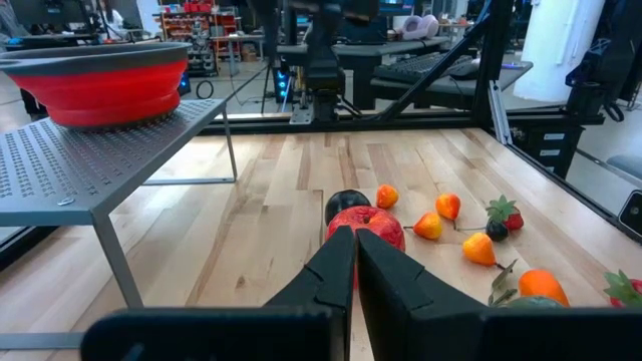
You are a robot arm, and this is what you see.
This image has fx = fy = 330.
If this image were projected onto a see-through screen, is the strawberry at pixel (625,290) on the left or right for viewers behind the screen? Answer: Left.
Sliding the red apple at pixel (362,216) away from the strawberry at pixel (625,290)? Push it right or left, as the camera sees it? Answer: Left.
